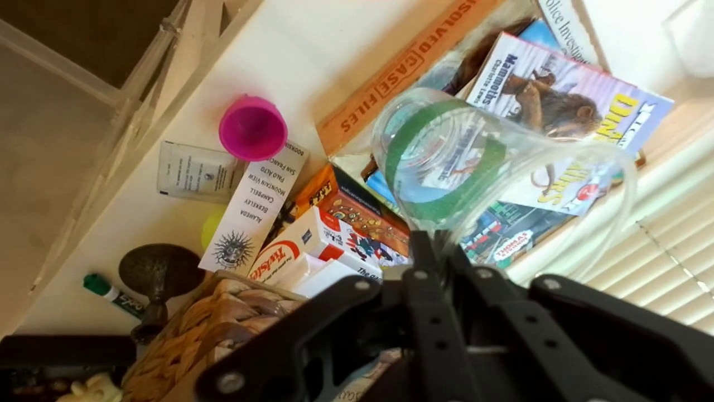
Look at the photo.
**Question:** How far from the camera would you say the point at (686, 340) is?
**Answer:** 9.6cm

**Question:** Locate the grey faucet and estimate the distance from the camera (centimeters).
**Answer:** no grey faucet in this image

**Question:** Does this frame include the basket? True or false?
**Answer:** true

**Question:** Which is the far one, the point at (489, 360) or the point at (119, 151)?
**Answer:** the point at (119, 151)

